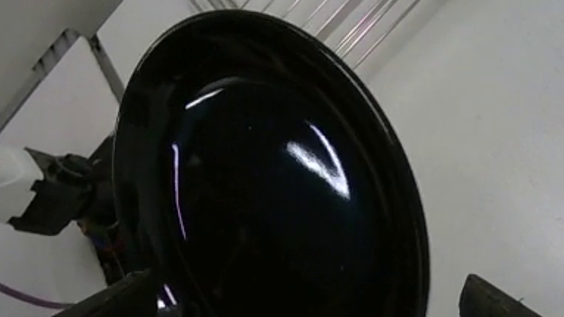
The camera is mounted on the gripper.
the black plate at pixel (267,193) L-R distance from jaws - Left by 0.017 metres
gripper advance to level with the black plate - 0.056 metres
